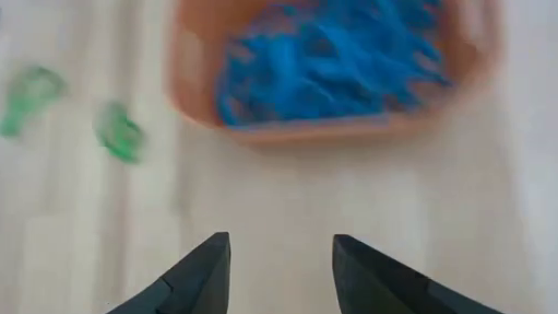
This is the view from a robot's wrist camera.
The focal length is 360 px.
Say whether the orange basket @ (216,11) is less than 0.3m from the pincer tips.
Answer:
Yep.
